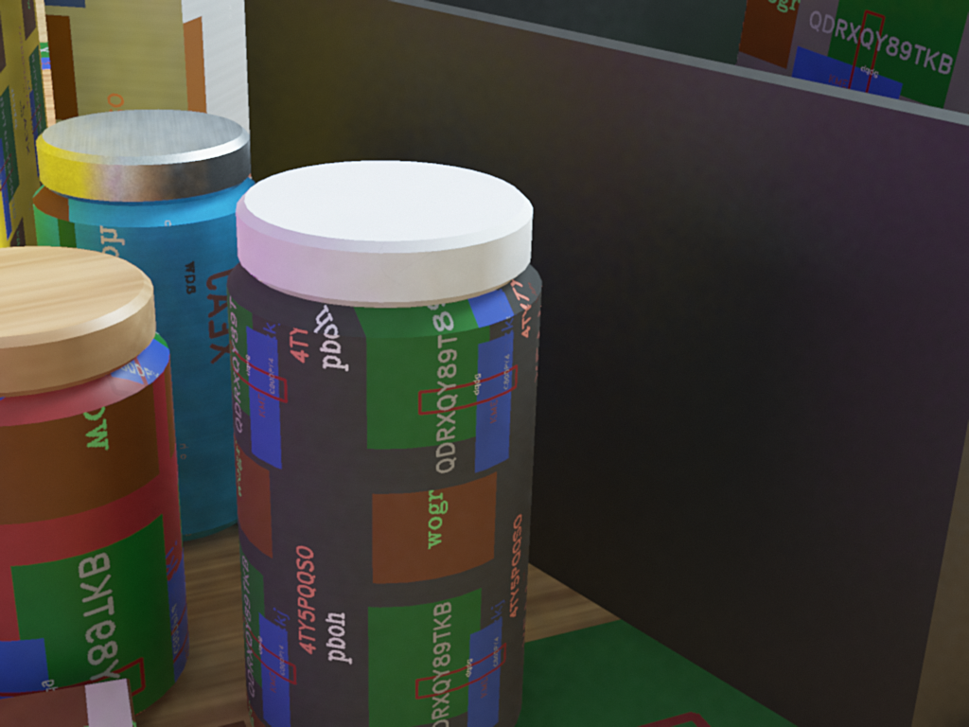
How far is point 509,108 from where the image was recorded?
0.399 meters

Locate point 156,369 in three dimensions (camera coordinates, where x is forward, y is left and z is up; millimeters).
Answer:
(341, 82, -2)

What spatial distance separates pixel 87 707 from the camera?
1.075 ft

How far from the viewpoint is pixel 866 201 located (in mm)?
315

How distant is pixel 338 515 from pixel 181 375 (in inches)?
5.27

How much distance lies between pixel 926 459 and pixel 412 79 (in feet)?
0.663

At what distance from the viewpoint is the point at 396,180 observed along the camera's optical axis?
32.9 centimetres

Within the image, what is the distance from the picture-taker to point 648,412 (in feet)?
1.267

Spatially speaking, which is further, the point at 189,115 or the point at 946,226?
the point at 189,115

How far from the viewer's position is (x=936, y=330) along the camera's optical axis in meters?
0.309

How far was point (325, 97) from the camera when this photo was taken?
1.536 ft

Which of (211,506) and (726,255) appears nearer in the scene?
(726,255)

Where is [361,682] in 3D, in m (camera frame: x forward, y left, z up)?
(0.325, 0.029, -0.076)

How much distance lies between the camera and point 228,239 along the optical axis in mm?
417

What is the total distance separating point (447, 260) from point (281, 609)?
0.097 metres

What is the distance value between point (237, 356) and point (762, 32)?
31.7 cm

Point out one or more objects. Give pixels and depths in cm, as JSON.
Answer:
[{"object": "jar", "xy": [383, 444], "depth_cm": 30.0}]

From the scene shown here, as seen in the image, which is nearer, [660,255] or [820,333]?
[820,333]
